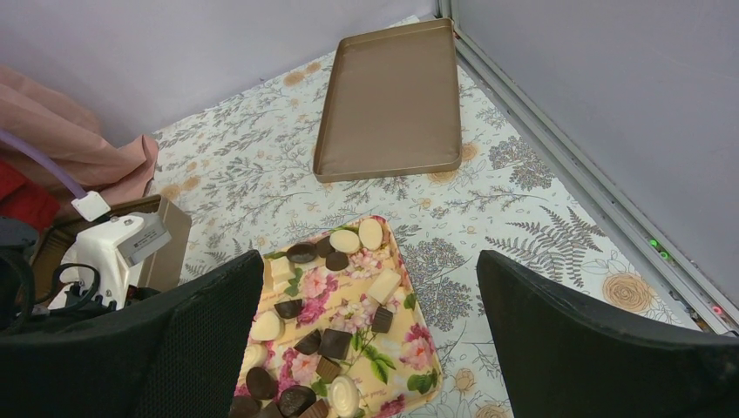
**Question:** How far into the scene is the flowered tray at <391, 365>, counting from the camera in millimetres? Tell me briefly.
**Answer:** 368 mm.

**Question:** How far into the scene is the chocolate at <337, 339>, counting from the camera in millimetres? Tell me briefly.
**Answer:** 377 mm.

**Question:** Tell me the sideways offset of the flowered tray at <391, 365> relative to the end effector. Give it in millimetres. Tell me briefly.
**Answer:** Probably 19 mm right.

**Question:** Looking at the image, is the chocolate at <337, 339> situated on the gripper's left or right? Answer in a sentence.
**Answer:** I'm going with left.

